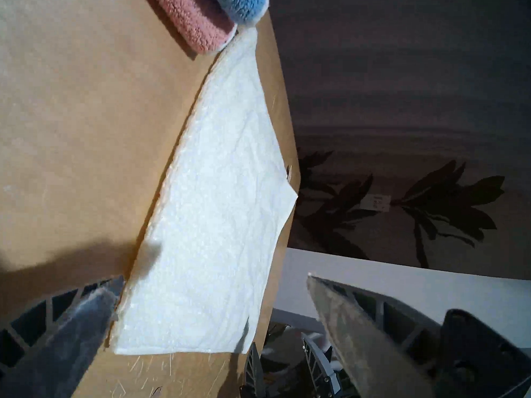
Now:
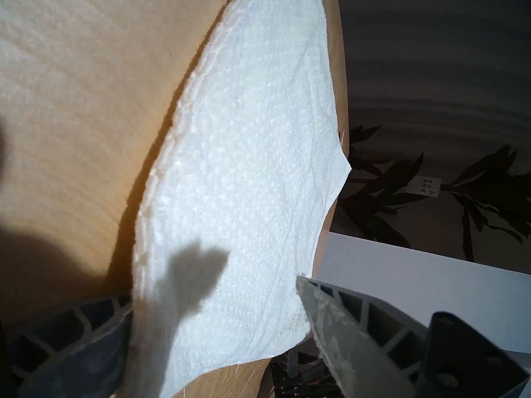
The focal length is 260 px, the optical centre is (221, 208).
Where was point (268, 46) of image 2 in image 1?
[216, 134]
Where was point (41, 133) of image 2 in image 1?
[101, 211]
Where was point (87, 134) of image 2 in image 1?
[120, 208]
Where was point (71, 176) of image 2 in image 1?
[113, 229]
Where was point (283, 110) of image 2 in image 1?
[229, 169]
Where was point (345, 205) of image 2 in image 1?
[305, 222]
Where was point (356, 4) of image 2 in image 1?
[306, 46]
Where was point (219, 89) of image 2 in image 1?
[185, 172]
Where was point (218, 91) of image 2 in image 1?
[184, 173]
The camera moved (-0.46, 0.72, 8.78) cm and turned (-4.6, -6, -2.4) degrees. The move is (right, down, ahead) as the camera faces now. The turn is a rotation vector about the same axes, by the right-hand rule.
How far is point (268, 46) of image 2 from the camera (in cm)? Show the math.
Same point in image 1: (216, 134)
Lens distortion: too large to triangulate
Depth ~ 14.4 cm
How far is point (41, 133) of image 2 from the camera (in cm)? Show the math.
Same point in image 1: (101, 211)
Lens distortion: too large to triangulate
Depth ~ 6.5 cm
